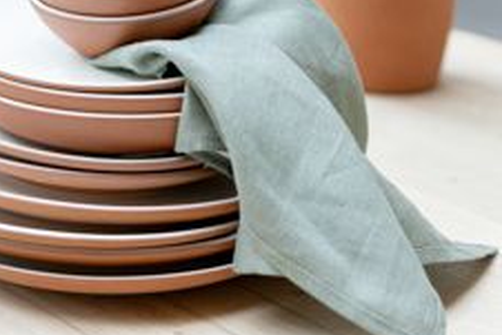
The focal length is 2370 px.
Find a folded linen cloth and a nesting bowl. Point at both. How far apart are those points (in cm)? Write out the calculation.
Folded linen cloth: at (305, 160), depth ≈ 166.6 cm
Nesting bowl: at (125, 25), depth ≈ 172.4 cm
Offset across the image ≈ 15.8 cm
Depth offset = 172.4 - 166.6 = 5.8 cm
Distance = sqrt(offset across the image^2 + depth offset^2) = sqrt(15.8^2 + 5.8^2) = 16.8 cm
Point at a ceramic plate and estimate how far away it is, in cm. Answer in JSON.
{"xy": [23, 225], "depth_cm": 167.7}
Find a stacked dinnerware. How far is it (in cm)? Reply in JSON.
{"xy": [65, 127], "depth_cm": 167.0}
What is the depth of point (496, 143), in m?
2.100
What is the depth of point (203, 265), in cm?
168.3
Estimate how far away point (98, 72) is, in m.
1.718
